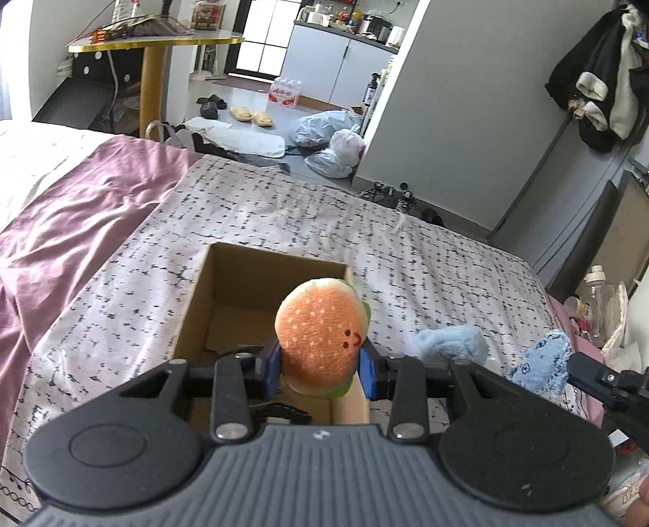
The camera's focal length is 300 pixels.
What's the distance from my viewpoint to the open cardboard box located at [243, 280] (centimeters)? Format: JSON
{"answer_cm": 32.1}
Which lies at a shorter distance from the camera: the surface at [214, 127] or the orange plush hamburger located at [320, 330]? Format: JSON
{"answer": "orange plush hamburger located at [320, 330]"}
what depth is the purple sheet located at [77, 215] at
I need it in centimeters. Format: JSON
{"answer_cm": 37.3}
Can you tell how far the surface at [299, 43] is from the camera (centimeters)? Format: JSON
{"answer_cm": 193.6}
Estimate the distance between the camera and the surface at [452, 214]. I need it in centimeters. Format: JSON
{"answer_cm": 155.4}
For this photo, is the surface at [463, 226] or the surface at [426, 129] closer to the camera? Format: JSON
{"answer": "surface at [426, 129]"}
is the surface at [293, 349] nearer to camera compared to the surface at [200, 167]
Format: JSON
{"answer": true}
